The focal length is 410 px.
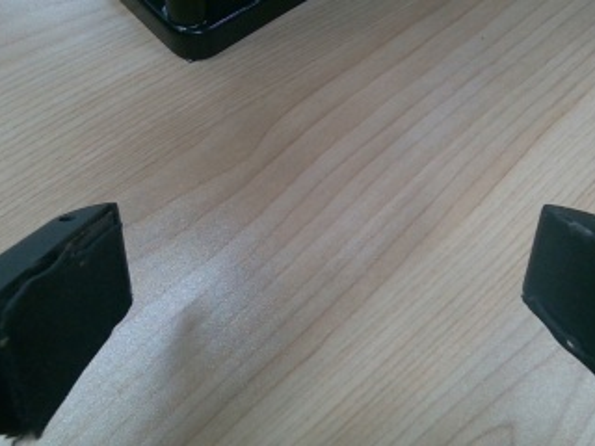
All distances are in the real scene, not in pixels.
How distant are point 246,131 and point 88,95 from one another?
2.48 inches

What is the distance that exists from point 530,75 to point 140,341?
0.187m

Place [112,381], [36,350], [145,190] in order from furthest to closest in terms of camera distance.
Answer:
[145,190], [112,381], [36,350]

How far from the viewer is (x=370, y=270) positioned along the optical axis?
0.136m

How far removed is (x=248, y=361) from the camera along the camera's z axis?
123 mm

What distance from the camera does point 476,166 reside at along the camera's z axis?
15.4 centimetres

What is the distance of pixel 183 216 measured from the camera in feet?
0.457

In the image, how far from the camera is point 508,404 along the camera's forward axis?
0.122 meters

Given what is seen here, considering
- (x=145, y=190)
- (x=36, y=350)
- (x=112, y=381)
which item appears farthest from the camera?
(x=145, y=190)

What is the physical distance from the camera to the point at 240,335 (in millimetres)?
126

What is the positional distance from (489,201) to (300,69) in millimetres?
91

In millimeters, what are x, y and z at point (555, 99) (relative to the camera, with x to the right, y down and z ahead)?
(109, -52, 169)

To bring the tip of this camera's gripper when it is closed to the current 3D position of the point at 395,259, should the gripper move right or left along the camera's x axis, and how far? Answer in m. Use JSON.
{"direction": "right", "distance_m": 0.028}

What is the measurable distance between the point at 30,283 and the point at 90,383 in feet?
0.234

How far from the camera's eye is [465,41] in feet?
0.585

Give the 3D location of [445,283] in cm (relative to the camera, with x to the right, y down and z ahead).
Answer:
(5.0, 2.0, 13.6)

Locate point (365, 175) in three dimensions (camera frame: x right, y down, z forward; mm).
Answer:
(25, -18, 150)

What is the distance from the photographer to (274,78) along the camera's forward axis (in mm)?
164

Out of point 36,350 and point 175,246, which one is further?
point 175,246

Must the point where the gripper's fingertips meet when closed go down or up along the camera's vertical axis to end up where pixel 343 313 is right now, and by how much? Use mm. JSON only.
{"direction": "down", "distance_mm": 34}

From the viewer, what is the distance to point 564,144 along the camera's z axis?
16.0 centimetres

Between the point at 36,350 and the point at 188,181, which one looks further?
the point at 188,181

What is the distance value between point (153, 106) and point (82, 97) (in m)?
0.027

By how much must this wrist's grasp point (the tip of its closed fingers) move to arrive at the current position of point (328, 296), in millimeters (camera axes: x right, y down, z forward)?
(4, 29, 24)

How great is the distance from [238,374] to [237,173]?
6.9cm

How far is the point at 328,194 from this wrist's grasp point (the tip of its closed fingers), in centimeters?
3.9

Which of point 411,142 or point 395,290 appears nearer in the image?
point 395,290
